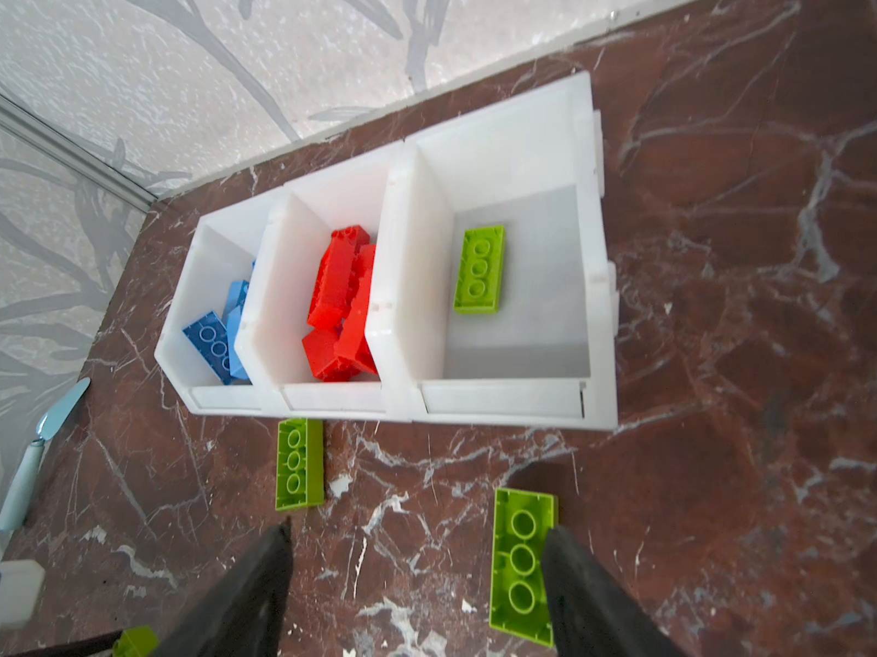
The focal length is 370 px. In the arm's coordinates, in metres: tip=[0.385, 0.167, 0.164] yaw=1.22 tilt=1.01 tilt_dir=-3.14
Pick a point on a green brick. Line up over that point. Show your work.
Green brick: at (477, 293)
Where the gripper would land: (527, 531)
Offset right in the image ≈ -0.016 m
Offset up in the image ≈ 0.146 m
Image right, in the arm's axes = (cos(yaw), sin(yaw)) = (cos(1.22), sin(1.22)) = (0.344, 0.939)
Image up, in the arm's axes = (-sin(yaw), cos(yaw)) = (-0.939, 0.344)
Move = offset right * image right + offset up * image up = -0.016 * (0.344, 0.939) + 0.146 * (-0.939, 0.344) = (-0.143, 0.035) m
Target = tip + move = (0.385, 0.167) + (-0.143, 0.035) = (0.242, 0.202) m
Distance to move = sqrt((-0.143)^2 + 0.035^2) = 0.147 m
Lined up before moving (within 0.02 m)? 0.147 >= 0.02, so no
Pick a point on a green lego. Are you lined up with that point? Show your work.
Green lego: at (299, 468)
Where the gripper would land: (527, 531)
Offset right in the image ≈ -0.169 m
Offset up in the image ≈ 0.040 m
Image right, in the arm's axes = (cos(yaw), sin(yaw)) = (cos(1.22), sin(1.22)) = (0.344, 0.939)
Image up, in the arm's axes = (-sin(yaw), cos(yaw)) = (-0.939, 0.344)
Move = offset right * image right + offset up * image up = -0.169 * (0.344, 0.939) + 0.040 * (-0.939, 0.344) = (-0.096, -0.145) m
Target = tip + move = (0.385, 0.167) + (-0.096, -0.145) = (0.289, 0.022) m
Distance to move = sqrt((-0.096)^2 + (-0.145)^2) = 0.174 m
Lined up (within 0.02 m)? 0.174 >= 0.02, so no
